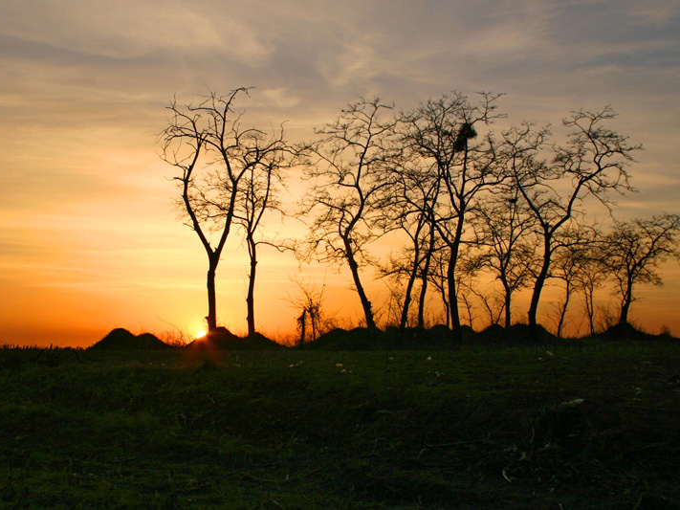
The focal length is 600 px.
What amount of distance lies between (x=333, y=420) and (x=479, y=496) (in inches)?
126

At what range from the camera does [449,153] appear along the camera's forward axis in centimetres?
2652

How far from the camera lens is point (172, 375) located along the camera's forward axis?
1279cm

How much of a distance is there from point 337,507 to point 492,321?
104 ft

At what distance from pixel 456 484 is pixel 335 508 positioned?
1568 mm

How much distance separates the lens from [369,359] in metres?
14.6

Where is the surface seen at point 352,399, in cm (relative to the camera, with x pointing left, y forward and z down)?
(-21, 1006, 242)

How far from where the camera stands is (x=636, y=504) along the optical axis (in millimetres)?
6279

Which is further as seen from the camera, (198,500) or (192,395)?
(192,395)

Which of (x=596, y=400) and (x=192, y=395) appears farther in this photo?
(x=192, y=395)

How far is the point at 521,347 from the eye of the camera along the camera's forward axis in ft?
60.6

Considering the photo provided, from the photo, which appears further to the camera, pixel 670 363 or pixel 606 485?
pixel 670 363

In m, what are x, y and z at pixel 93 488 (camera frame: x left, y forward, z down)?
(2.95, 7.22, 2.79)

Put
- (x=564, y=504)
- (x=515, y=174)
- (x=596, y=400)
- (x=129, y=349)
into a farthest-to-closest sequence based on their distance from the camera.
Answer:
(x=515, y=174), (x=129, y=349), (x=596, y=400), (x=564, y=504)

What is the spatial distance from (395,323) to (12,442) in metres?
21.8

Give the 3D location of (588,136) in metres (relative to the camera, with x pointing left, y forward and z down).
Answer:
(-11.28, 27.25, -5.38)

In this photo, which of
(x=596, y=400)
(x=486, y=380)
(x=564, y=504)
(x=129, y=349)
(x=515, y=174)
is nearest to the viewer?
(x=564, y=504)

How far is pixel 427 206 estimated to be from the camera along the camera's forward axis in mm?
26869

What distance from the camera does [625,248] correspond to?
35.9 meters

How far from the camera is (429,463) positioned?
7.84m

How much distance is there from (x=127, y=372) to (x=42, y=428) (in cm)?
297

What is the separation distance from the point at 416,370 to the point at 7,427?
7.52m

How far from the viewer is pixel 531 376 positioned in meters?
10.7
